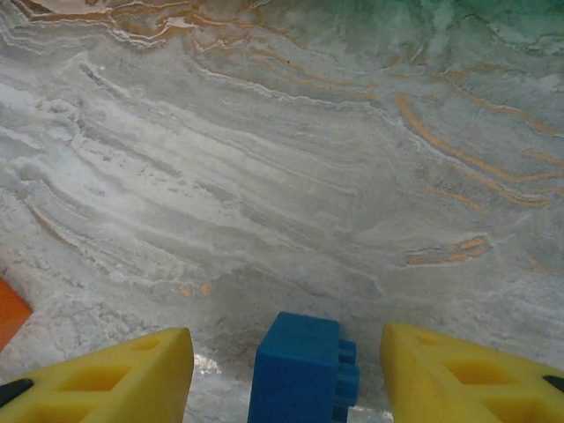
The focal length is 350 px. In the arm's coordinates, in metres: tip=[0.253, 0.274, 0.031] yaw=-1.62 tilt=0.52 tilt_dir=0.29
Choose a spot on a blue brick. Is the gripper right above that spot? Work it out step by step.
Blue brick: at (295, 370)
Where the gripper would land: (287, 342)
Error right in the picture: about 0.004 m
Error up in the picture: about -0.002 m
Picture right, in the arm's axes = (cos(yaw), sin(yaw)) = (cos(-1.62), sin(-1.62)) = (-0.049, -0.999)
Picture up, in the arm's axes = (-sin(yaw), cos(yaw)) = (0.999, -0.049)
Move = error right * picture right + error up * picture up = 0.004 * (-0.049, -0.999) + (-0.002) * (0.999, -0.049) = (-0.002, -0.004) m
Target = tip + move = (0.253, 0.274) + (-0.002, -0.004) = (0.251, 0.270) m
Distance to move = sqrt((-0.002)^2 + (-0.004)^2) = 0.004 m
Lined up (within 0.02 m)? 0.004 < 0.02, so yes
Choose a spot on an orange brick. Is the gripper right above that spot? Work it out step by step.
Orange brick: at (11, 310)
Where the gripper would land: (287, 342)
Error right in the picture: about -0.101 m
Error up in the picture: about 0.004 m
Picture right, in the arm's axes = (cos(yaw), sin(yaw)) = (cos(-1.62), sin(-1.62)) = (-0.049, -0.999)
Picture up, in the arm's axes = (-sin(yaw), cos(yaw)) = (0.999, -0.049)
Move = error right * picture right + error up * picture up = -0.101 * (-0.049, -0.999) + 0.004 * (0.999, -0.049) = (0.009, 0.101) m
Target = tip + move = (0.253, 0.274) + (0.009, 0.101) = (0.262, 0.375) m
Distance to move = sqrt(0.009^2 + 0.101^2) = 0.101 m
Lined up (within 0.02 m)? 0.101 >= 0.02, so no
